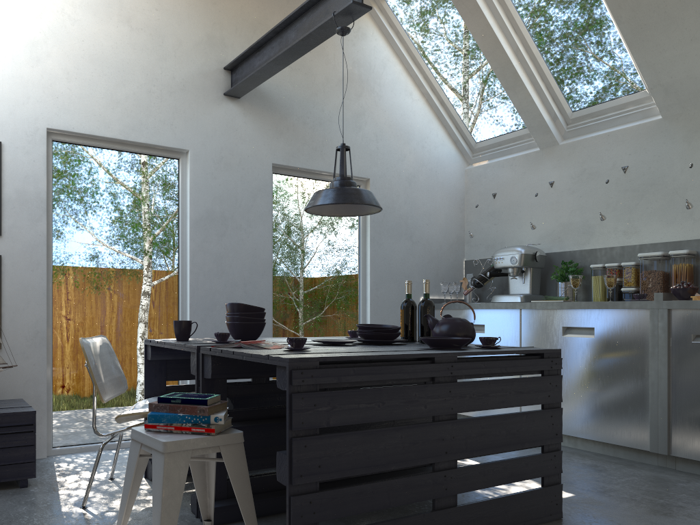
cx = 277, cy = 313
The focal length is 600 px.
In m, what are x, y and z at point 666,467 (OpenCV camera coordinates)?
(2.45, 0.97, 3.77)

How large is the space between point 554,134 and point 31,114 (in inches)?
157

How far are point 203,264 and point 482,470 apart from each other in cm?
255

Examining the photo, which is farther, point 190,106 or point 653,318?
point 190,106

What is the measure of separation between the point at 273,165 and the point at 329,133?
608mm

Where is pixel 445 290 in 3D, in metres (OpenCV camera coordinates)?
(1.51, -0.21, 5.33)

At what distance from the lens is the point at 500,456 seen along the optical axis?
158 inches

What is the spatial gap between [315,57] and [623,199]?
2614 mm

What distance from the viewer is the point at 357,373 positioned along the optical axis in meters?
2.19

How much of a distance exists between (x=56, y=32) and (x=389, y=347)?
9.75 ft

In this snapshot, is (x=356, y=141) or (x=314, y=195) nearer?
(x=314, y=195)

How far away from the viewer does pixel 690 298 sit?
12.0 feet

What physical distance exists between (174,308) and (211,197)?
0.87 meters

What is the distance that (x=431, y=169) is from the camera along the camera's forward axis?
219 inches

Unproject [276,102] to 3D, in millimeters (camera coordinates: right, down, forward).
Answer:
(21, -1661, 4716)

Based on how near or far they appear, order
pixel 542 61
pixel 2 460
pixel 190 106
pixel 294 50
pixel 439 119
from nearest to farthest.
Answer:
pixel 2 460, pixel 294 50, pixel 190 106, pixel 542 61, pixel 439 119

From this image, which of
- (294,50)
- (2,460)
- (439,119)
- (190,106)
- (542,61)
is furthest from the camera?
(439,119)

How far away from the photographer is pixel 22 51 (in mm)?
3773

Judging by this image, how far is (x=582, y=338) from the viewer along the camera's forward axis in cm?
417

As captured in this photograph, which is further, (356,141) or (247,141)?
(356,141)

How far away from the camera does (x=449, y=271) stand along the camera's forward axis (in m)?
5.68

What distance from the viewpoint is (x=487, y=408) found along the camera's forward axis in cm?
254

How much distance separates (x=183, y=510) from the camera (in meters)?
2.86
